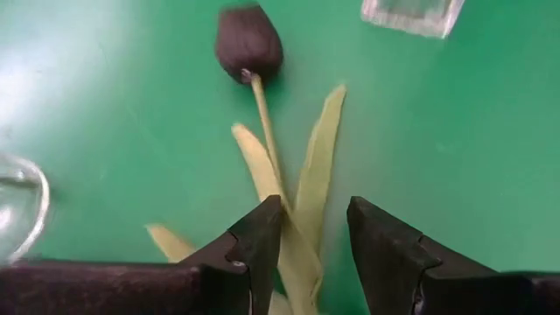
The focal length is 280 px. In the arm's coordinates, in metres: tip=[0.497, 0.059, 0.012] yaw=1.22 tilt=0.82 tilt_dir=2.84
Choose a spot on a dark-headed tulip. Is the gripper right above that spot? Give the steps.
Dark-headed tulip: pixel (249, 44)
Going straight down, the gripper lands at: (308, 216)
Error right in the picture ≈ -0.025 m
Error up in the picture ≈ 0.079 m
Picture right, in the arm's axes = (cos(yaw), sin(yaw)) = (cos(1.22), sin(1.22)) = (0.344, 0.939)
Picture up, in the arm's axes = (-sin(yaw), cos(yaw)) = (-0.939, 0.344)
Move = error right × picture right + error up × picture up = -0.025 × (0.344, 0.939) + 0.079 × (-0.939, 0.344) = (-0.083, 0.004) m
New position = tip + move = (0.497, 0.059) + (-0.083, 0.004) = (0.414, 0.063) m
Distance to move = √((-0.083)² + 0.004²) = 0.083 m
Lined up (within 0.02 m)? 0.083 ≥ 0.02, so no
